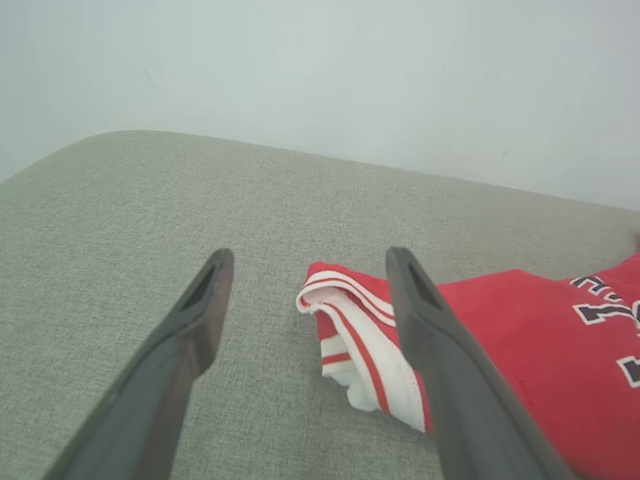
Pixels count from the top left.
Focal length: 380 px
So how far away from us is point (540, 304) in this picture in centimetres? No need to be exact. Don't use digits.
Twenty centimetres
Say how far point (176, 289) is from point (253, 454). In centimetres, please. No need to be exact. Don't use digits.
Eleven centimetres
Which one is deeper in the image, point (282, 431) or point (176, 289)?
Point (176, 289)
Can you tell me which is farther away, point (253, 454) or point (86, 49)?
Point (86, 49)
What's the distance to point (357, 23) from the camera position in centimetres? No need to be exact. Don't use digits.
Fifty-two centimetres
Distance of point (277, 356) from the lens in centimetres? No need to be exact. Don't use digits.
Twenty centimetres
